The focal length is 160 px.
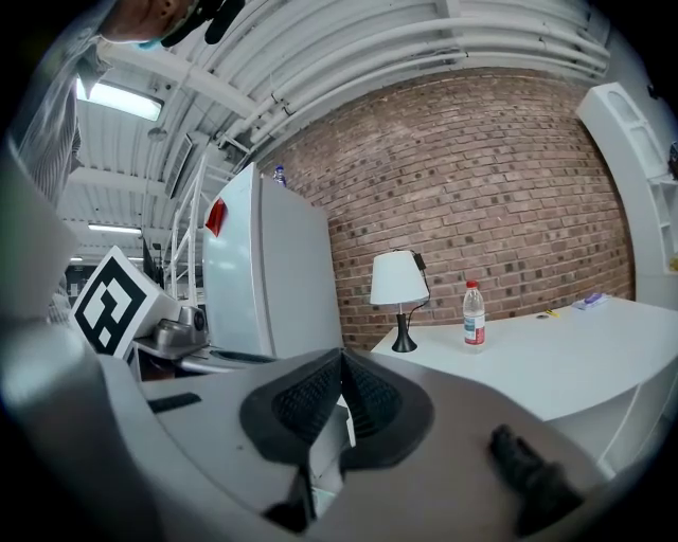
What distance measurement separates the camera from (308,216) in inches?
31.80

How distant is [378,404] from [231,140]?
201.4 cm

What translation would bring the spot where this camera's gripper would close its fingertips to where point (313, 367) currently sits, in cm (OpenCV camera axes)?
(-0.9, 0.0, -3.2)

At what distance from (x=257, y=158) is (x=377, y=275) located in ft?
6.455

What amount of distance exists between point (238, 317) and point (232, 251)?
23.9 centimetres

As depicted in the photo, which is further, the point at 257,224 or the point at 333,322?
the point at 333,322

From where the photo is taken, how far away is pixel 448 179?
0.719 meters

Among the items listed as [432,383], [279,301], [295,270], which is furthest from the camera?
[295,270]

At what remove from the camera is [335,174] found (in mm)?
1049

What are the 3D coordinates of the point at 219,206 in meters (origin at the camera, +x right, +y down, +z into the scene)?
(-0.532, -0.259, 0.556)

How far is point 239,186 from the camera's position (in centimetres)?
51.8

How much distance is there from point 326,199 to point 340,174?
0.678 feet

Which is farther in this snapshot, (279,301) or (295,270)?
(295,270)

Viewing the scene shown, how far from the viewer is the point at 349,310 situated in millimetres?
972

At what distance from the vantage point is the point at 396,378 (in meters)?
0.064

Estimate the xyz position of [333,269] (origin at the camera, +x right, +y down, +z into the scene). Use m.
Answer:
(-0.066, 0.012, 0.959)

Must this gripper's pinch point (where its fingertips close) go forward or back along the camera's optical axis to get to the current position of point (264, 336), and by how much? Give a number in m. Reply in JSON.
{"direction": "forward", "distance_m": 0.350}

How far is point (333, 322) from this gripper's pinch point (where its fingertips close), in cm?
79.8

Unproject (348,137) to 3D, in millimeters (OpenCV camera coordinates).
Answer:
(29, -989, 1009)

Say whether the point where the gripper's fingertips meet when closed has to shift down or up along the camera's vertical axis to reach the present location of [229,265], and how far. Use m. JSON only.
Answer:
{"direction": "up", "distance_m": 0.061}

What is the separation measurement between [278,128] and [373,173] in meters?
1.054

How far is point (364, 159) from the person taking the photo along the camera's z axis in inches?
37.28

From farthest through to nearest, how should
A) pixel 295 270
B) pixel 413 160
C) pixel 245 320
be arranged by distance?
pixel 413 160 → pixel 295 270 → pixel 245 320

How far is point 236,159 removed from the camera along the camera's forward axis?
1.495 m

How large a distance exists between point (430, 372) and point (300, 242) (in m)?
0.712

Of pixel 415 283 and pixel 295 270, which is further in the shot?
pixel 295 270

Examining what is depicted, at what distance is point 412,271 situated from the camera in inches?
19.91
